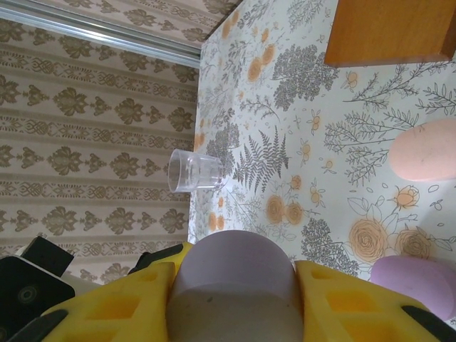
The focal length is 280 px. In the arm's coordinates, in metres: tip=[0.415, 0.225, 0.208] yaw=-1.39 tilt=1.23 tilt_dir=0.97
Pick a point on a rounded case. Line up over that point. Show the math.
Rounded case: pixel (235, 274)
Spot straight below the gripper: right of the picture
Offset right in the picture ≈ 0.019 m (measured in the arm's xy plane; from this camera angle, the point appears left of the landing spot)
Offset up in the picture ≈ 0.003 m
Picture right, in the arm's axes = (cos(yaw), sin(yaw)) = (cos(-1.39), sin(-1.39)) = (0.180, -0.984)
Picture up, in the arm's axes = (-sin(yaw), cos(yaw)) = (0.984, 0.180)
Move = offset right × picture right + offset up × picture up = 0.019 × (0.180, -0.984) + 0.003 × (0.984, 0.180) = (0.006, -0.018) m
New position = tip + move = (0.415, 0.225) + (0.006, -0.018) = (0.421, 0.207) m
Length of the move = √(0.006² + (-0.018)²) = 0.019 m
Already lined up (within 0.02 m)? 0.019 < 0.02, so yes
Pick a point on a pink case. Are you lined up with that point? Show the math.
Pink case: pixel (426, 151)
Spot straight below the gripper: right of the picture
Offset right in the picture ≈ -0.013 m
Offset up in the picture ≈ 0.075 m
Picture right, in the arm's axes = (cos(yaw), sin(yaw)) = (cos(-1.39), sin(-1.39)) = (0.180, -0.984)
Picture up, in the arm's axes = (-sin(yaw), cos(yaw)) = (0.984, 0.180)
Move = offset right × picture right + offset up × picture up = -0.013 × (0.180, -0.984) + 0.075 × (0.984, 0.180) = (0.071, 0.026) m
New position = tip + move = (0.415, 0.225) + (0.071, 0.026) = (0.486, 0.251) m
Length of the move = √(0.071² + 0.026²) = 0.076 m
Lined up (within 0.02 m)? 0.076 ≥ 0.02, so no
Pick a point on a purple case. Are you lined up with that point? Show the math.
Purple case: pixel (413, 285)
Spot straight below the gripper: right of the picture
Offset right in the picture ≈ -0.042 m
Offset up in the picture ≈ -0.017 m
Picture right, in the arm's axes = (cos(yaw), sin(yaw)) = (cos(-1.39), sin(-1.39)) = (0.180, -0.984)
Picture up, in the arm's axes = (-sin(yaw), cos(yaw)) = (0.984, 0.180)
Move = offset right × picture right + offset up × picture up = -0.042 × (0.180, -0.984) + (-0.017) × (0.984, 0.180) = (-0.024, 0.038) m
New position = tip + move = (0.415, 0.225) + (-0.024, 0.038) = (0.391, 0.263) m
Length of the move = √((-0.024)² + 0.038²) = 0.045 m
Lined up (within 0.02 m)? 0.045 ≥ 0.02, so no
